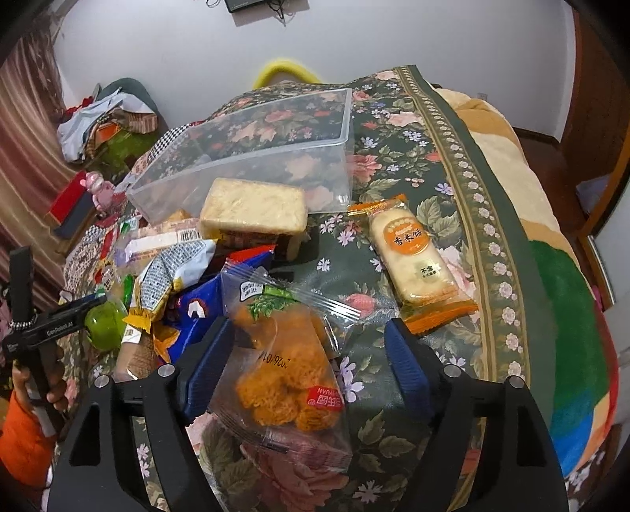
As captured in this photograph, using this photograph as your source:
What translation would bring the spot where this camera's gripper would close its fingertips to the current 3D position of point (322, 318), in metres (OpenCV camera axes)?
(0.008, -0.003, 0.012)

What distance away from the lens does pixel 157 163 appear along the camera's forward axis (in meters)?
0.258

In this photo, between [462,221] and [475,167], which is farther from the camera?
[475,167]

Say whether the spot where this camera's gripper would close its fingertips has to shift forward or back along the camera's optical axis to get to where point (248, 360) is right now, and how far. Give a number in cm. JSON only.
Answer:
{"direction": "back", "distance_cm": 1.9}

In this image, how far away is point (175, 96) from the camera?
3.797 ft

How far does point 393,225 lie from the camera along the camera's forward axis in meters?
0.154

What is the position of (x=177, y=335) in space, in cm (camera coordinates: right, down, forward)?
(-6.9, 3.9, 11.1)

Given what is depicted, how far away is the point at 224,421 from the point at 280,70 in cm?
152.7

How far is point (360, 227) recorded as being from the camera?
187mm

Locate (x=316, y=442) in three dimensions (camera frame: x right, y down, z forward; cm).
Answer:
(0.4, 8.8, 9.4)

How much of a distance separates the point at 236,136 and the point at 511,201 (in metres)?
0.357

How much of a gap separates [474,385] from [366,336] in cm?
8.1

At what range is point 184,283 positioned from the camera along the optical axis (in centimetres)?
13.3

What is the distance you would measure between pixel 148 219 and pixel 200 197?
104 mm

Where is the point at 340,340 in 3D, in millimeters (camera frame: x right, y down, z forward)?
(19, 47, 139)

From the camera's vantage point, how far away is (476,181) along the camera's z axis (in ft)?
0.604

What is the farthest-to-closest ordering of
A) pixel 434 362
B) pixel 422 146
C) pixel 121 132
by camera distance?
pixel 121 132 → pixel 422 146 → pixel 434 362

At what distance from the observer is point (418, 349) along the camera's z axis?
0.264 ft

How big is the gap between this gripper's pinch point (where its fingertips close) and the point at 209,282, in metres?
0.063

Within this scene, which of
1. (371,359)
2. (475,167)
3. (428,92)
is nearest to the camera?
(371,359)

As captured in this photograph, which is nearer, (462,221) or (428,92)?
(462,221)

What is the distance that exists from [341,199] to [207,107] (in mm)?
1586

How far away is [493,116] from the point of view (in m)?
0.246

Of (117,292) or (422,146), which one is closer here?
(117,292)

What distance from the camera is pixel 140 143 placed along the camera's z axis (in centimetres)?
117.4

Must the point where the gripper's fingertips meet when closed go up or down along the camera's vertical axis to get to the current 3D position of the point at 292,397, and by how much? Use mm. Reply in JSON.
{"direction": "down", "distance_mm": 27}

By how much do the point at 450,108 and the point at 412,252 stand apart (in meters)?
0.323
